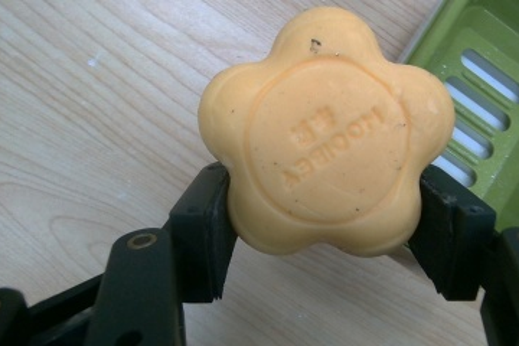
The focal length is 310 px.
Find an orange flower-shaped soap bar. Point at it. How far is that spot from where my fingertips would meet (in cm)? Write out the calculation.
Where the fingertips would meet: pixel (325, 191), depth ≈ 11.2 cm
Orange flower-shaped soap bar: pixel (327, 118), depth ≈ 7.1 cm
Forward = object depth - fingertip depth = 7.1 - 11.2 = -4.1 cm
Right of the fingertips ≈ -0.3 cm
Down from the fingertips ≈ -1.9 cm
Total distance = √(forward² + right² + down²) = √((-4.1)² + (-0.3)² + (-1.9)²) = 4.5 cm
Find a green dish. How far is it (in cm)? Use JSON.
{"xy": [513, 52], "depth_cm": 16.4}
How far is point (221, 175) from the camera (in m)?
0.087
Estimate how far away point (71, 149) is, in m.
0.151
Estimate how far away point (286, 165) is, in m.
0.074
